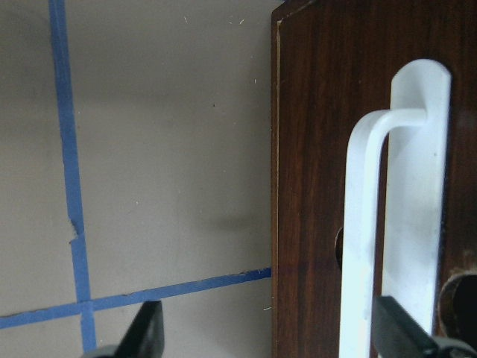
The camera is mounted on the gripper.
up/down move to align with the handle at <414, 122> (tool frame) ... 3.3 in up
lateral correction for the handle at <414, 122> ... right
